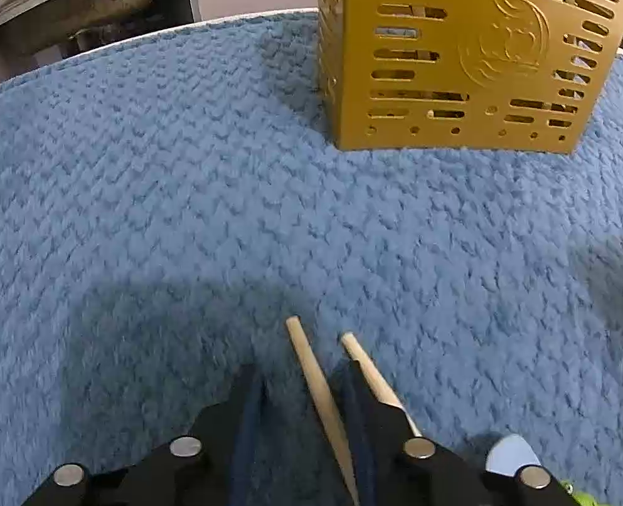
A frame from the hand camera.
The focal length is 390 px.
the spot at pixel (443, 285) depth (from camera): 5.7 in.
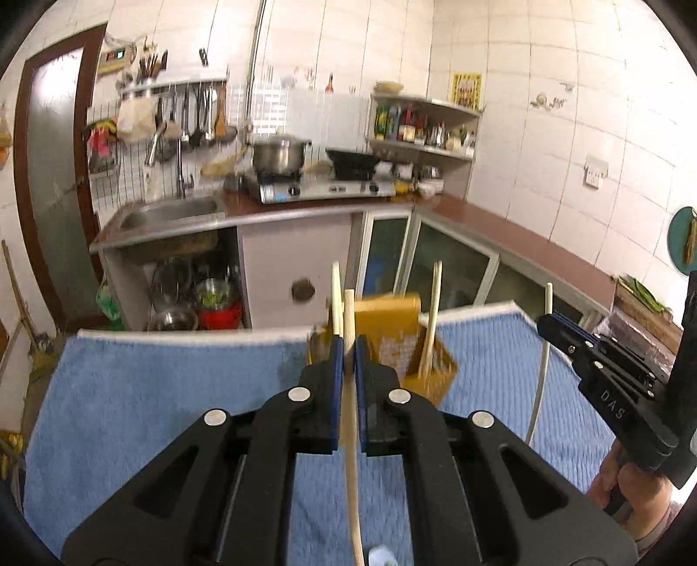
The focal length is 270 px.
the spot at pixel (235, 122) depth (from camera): 46.7 in.
